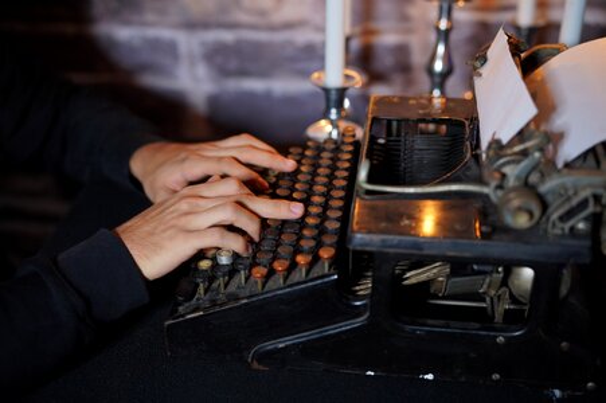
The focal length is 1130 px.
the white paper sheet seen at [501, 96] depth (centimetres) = 104.0
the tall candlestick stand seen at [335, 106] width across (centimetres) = 8.2
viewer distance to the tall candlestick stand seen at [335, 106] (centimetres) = 130.8
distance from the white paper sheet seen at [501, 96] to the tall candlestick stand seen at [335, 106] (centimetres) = 30.5
